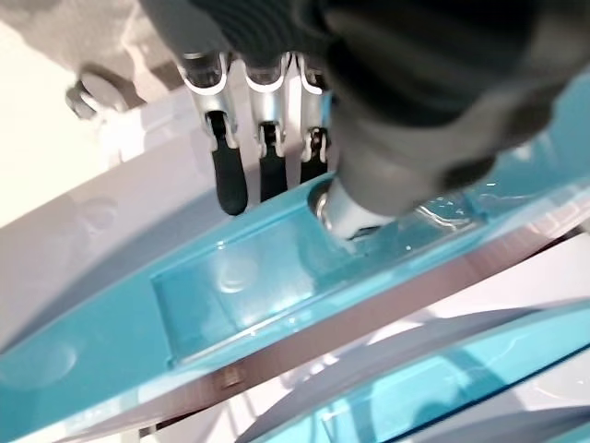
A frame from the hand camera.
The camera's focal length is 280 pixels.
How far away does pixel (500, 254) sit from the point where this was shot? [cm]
Estimated at 21.7 cm.
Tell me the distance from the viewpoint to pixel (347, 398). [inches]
About 7.4 in from the camera.
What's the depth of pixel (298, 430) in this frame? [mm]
Depth: 186 mm.
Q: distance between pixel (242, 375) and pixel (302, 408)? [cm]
Around 5.0 cm, point to point.
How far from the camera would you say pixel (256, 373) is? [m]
Pixel (256, 373) sits about 0.214 m away.
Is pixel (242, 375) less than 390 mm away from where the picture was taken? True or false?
true
